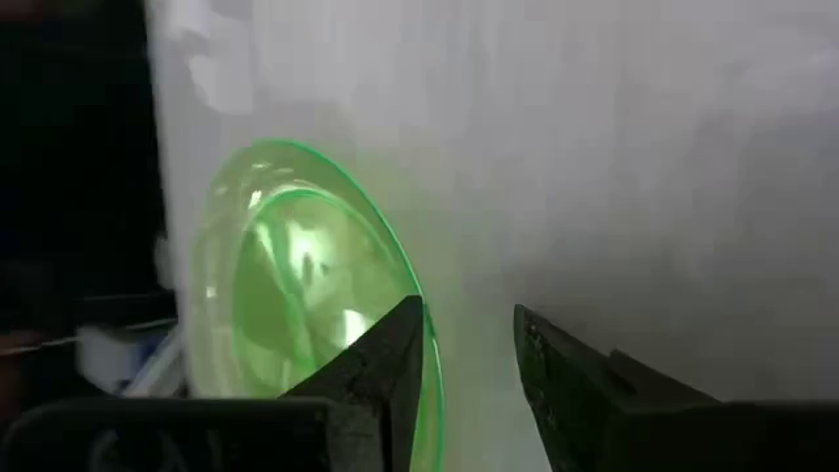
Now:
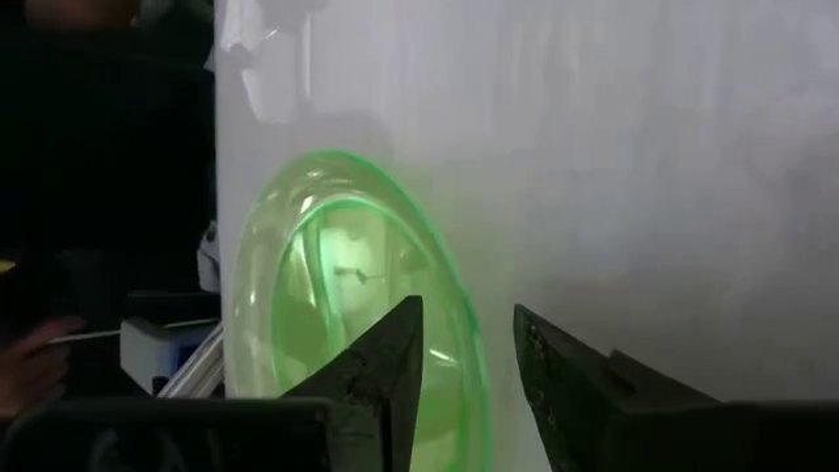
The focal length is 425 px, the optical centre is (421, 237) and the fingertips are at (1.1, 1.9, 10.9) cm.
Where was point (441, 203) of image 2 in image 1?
[393, 193]
